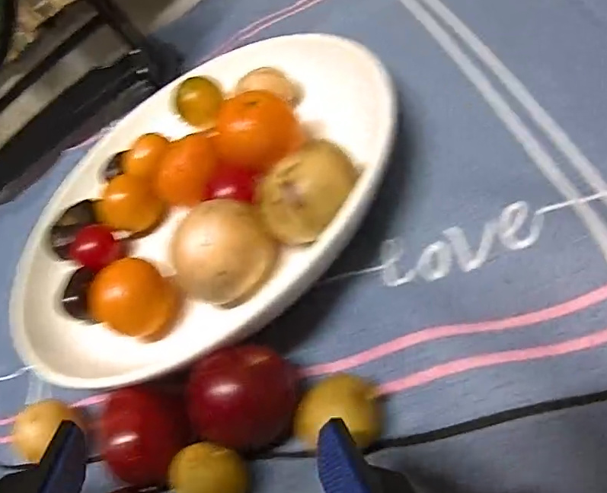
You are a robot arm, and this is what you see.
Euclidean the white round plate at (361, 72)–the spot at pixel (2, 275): 341 mm
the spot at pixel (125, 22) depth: 371 mm
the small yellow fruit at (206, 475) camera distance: 142 mm
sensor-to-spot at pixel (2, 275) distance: 354 mm
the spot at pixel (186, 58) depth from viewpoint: 427 mm
